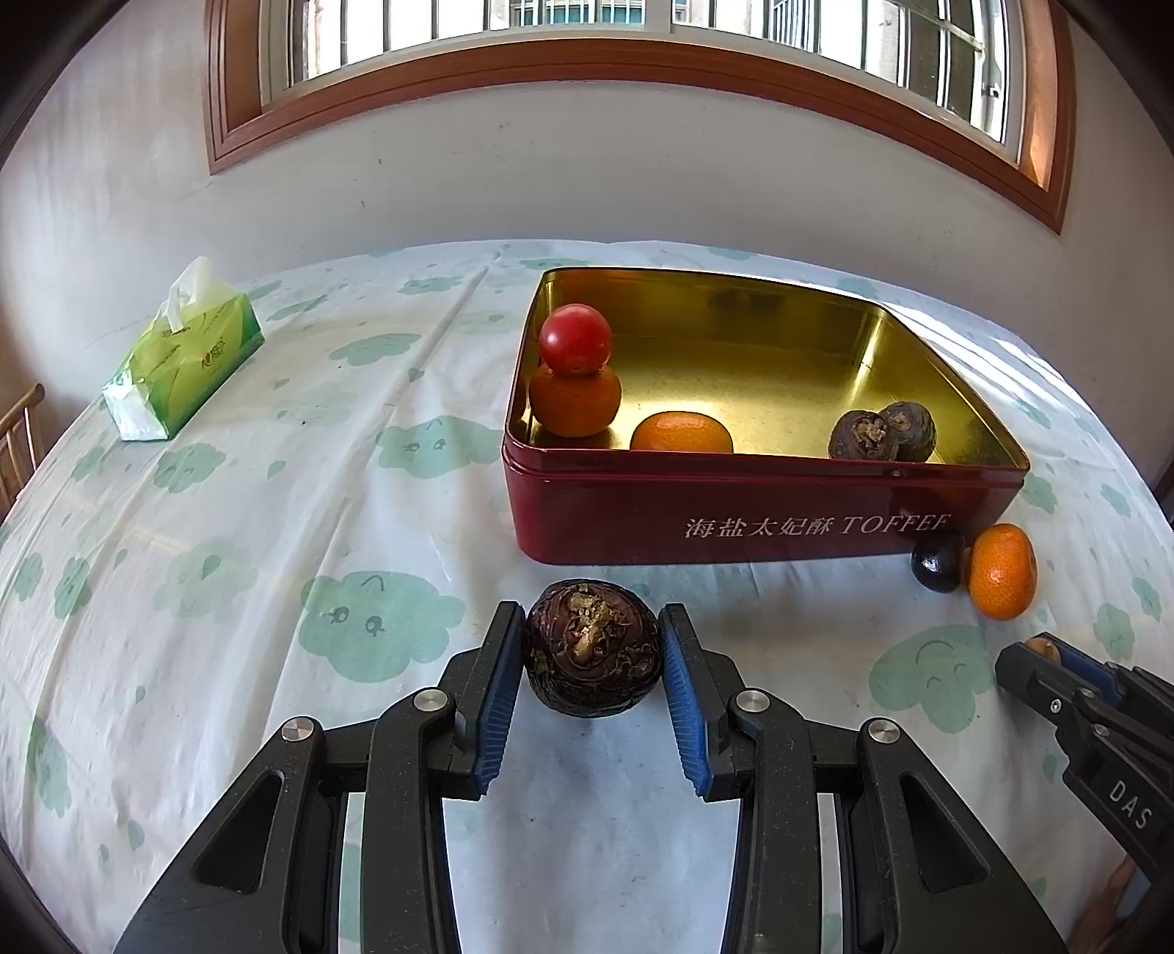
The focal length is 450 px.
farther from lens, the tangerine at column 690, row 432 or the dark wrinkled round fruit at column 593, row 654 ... The tangerine
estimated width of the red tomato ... 3.0cm
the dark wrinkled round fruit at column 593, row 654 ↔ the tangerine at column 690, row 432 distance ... 9.6cm
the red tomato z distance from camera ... 17.2cm
